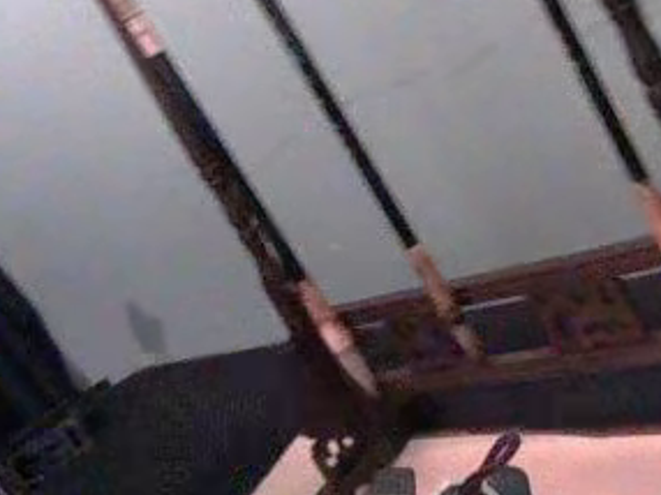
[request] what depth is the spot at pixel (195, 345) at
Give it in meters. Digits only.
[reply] 0.958
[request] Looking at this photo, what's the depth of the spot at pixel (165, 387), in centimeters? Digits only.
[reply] 93.3
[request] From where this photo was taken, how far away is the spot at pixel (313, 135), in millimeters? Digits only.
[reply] 674
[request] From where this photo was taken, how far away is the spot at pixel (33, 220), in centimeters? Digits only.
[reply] 100.4
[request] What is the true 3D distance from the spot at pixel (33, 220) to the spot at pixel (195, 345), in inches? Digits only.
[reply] 8.9
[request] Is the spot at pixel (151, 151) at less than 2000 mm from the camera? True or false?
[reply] true
